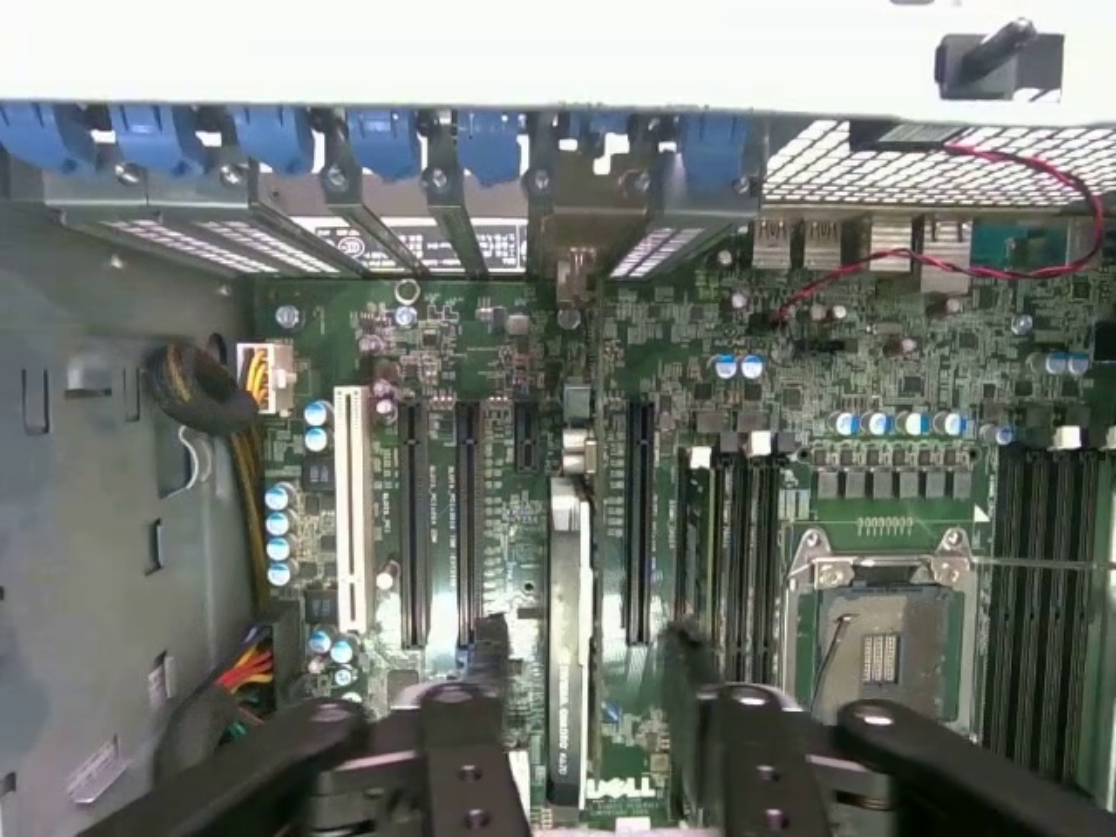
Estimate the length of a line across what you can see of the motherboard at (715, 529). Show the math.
Real size ≈ 31.1 cm
Edges: (270, 567), (1102, 497)
Apparent size = √((1102 - 270)² + (567 - 497)²) = 835 px
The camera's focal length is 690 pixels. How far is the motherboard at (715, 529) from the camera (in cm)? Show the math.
Distance from the camera = focal length · real size / apparent size = 690 · 31.1 / 835 = 25.7 cm
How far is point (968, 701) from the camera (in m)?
0.265
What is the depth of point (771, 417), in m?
0.253
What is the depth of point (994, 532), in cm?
26.1
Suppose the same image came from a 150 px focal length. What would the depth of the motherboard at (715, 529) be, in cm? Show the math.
Distance from the camera = focal length · real size / apparent size = 150 · 31.1 / 835 = 5.6 cm
